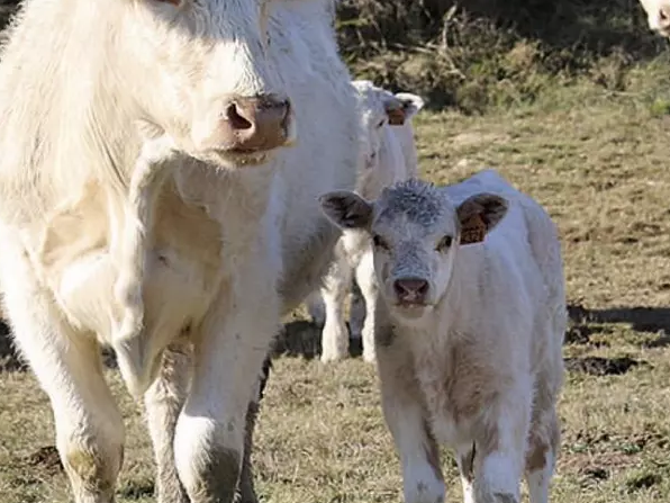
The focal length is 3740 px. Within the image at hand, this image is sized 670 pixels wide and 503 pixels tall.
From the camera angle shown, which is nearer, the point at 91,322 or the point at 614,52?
the point at 91,322

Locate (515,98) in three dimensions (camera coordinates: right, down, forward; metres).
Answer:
(1.90, -1.61, 39.25)

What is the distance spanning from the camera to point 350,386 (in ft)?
67.0

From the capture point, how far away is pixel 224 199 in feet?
36.7

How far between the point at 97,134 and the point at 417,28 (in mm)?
31237

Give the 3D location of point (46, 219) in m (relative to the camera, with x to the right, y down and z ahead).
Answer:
(-0.87, -0.10, 11.30)

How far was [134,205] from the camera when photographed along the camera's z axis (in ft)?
35.7

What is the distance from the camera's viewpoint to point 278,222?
12187 millimetres

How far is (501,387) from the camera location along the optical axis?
1266 centimetres

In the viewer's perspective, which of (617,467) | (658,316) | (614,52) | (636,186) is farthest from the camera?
(614,52)

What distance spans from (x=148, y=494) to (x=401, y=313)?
12.3ft

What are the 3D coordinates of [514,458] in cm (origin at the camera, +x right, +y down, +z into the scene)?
(60, 69, 1242)

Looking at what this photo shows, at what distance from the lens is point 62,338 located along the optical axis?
38.6ft

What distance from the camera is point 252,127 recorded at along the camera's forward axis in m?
9.34

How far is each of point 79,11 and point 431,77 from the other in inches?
1142

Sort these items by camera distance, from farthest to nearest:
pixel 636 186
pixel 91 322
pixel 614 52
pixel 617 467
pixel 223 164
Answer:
1. pixel 614 52
2. pixel 636 186
3. pixel 617 467
4. pixel 91 322
5. pixel 223 164

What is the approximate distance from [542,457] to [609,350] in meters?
8.43

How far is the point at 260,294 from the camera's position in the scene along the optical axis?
1173 cm

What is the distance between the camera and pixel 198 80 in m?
9.77

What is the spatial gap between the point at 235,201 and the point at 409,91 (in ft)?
92.5

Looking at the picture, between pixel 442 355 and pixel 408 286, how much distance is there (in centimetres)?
65

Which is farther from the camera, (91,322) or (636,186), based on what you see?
(636,186)

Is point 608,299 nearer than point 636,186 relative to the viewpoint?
Yes
